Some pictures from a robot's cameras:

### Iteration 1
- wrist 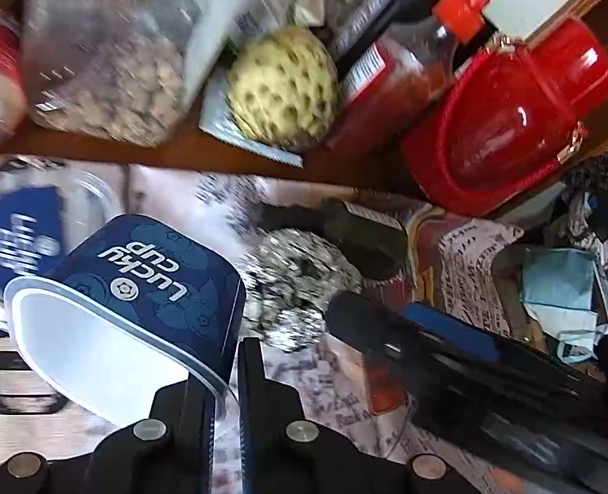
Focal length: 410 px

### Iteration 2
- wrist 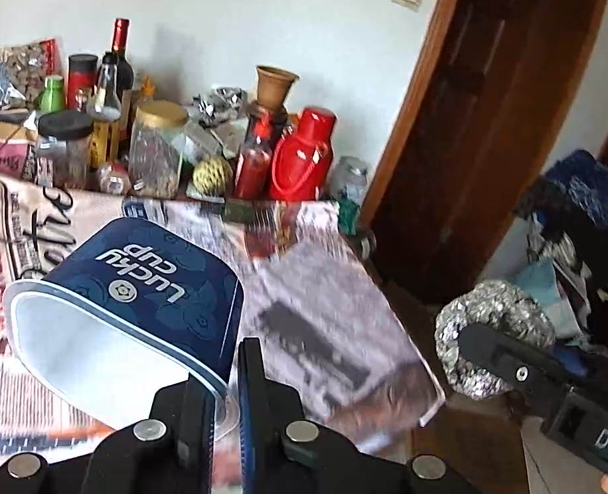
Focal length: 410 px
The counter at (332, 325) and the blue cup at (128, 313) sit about 48.1 centimeters from each other.
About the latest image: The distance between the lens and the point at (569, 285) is 127.9 centimeters.
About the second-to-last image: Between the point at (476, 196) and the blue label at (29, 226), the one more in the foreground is the blue label at (29, 226).
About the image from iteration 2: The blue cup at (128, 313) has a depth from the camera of 9.3 centimeters.
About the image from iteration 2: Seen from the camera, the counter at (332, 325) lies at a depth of 55.7 centimeters.
